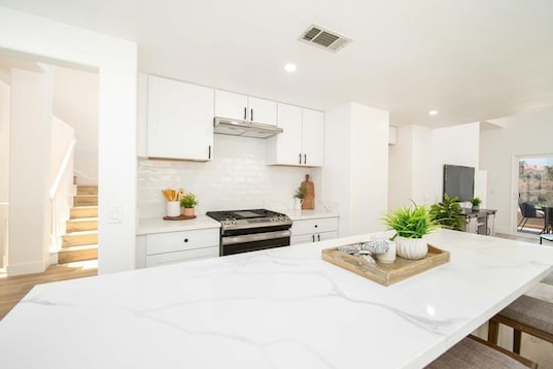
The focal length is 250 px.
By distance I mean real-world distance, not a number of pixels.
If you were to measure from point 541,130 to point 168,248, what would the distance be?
26.5ft

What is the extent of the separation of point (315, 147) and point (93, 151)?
5.25 meters

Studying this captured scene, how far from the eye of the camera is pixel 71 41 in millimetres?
1710

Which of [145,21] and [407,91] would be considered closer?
[145,21]

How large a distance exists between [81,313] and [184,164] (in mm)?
2219

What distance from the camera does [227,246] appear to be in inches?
94.6

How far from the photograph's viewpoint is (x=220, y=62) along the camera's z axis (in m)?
2.13

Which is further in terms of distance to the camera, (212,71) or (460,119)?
(460,119)

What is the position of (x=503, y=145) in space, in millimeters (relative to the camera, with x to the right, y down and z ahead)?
(5878, -1003, 6222)

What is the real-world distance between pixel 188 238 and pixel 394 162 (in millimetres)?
3569

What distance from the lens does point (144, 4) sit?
4.82 feet

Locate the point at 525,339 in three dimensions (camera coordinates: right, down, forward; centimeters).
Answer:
(207, 128, 201)

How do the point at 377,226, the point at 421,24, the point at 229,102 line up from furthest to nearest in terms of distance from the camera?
the point at 377,226
the point at 229,102
the point at 421,24

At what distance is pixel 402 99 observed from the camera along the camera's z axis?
2.92 metres

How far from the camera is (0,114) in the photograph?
4.09 metres

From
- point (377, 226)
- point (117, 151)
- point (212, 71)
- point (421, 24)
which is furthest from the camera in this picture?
point (377, 226)

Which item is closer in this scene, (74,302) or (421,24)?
(74,302)

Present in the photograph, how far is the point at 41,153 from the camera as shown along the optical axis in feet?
10.8

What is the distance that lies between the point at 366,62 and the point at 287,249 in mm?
1660

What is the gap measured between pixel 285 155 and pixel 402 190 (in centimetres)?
228

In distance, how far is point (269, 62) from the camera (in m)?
2.10

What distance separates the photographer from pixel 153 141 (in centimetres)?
241

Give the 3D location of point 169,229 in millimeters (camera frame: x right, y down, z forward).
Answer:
(-900, 378, 2169)
